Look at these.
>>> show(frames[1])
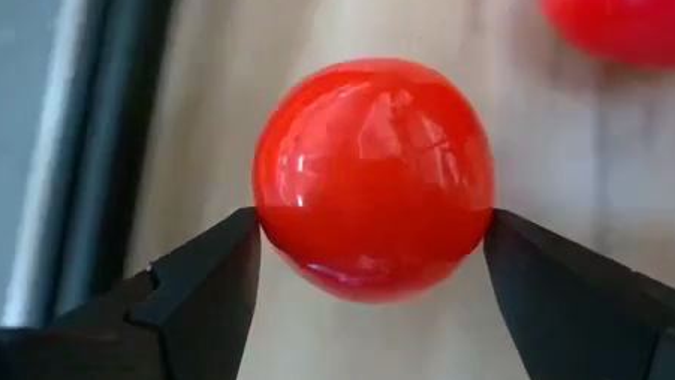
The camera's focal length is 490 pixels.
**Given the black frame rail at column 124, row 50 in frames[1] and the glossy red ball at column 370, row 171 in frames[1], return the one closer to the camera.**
The glossy red ball

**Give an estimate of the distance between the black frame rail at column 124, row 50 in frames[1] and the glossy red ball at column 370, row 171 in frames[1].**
9.2 cm

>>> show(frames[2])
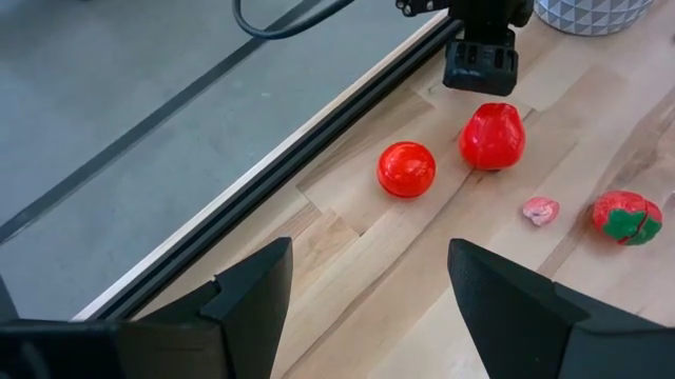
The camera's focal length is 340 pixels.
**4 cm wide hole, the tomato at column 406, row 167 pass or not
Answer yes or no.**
No

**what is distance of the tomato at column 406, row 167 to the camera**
30.8 cm

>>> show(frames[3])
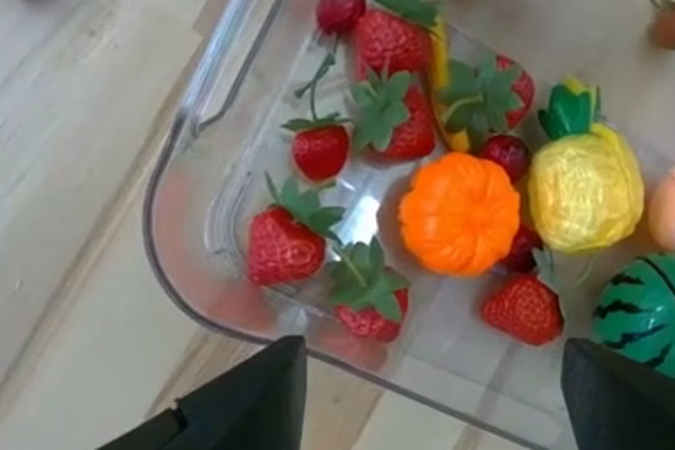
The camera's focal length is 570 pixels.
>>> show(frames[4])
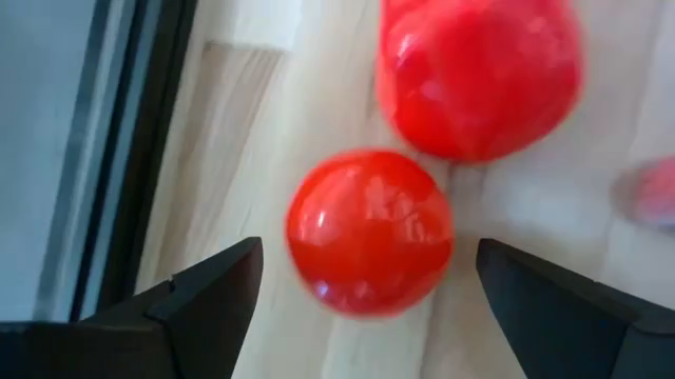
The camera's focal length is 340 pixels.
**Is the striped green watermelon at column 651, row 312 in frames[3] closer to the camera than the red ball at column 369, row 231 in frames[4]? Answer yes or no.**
No

